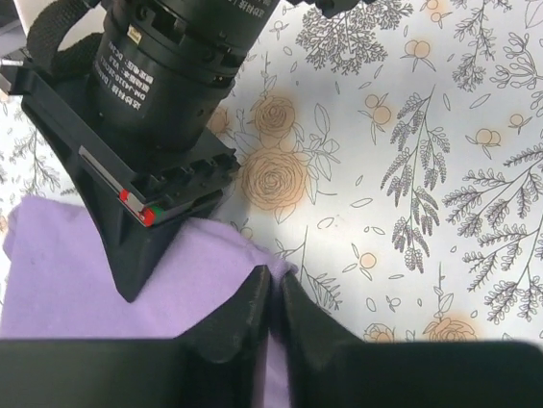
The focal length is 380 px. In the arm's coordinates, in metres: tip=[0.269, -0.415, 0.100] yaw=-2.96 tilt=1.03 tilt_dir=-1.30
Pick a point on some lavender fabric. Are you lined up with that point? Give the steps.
Lavender fabric: pixel (61, 294)
Spot straight below the gripper: (295, 279)
Error right in the picture ≈ -0.145 m
Error up in the picture ≈ -0.010 m
Picture right, in the arm's axes = (cos(yaw), sin(yaw)) = (cos(-2.96), sin(-2.96)) = (-0.984, -0.181)
Picture up, in the arm's axes = (-sin(yaw), cos(yaw)) = (0.181, -0.984)
Move = error right × picture right + error up × picture up = -0.145 × (-0.984, -0.181) + (-0.010) × (0.181, -0.984) = (0.141, 0.036) m
Target = tip + move = (0.269, -0.415) + (0.141, 0.036) = (0.410, -0.379) m
Distance to move = √(0.141² + 0.036²) = 0.146 m
Lined up (within 0.02 m)? 0.146 ≥ 0.02, so no
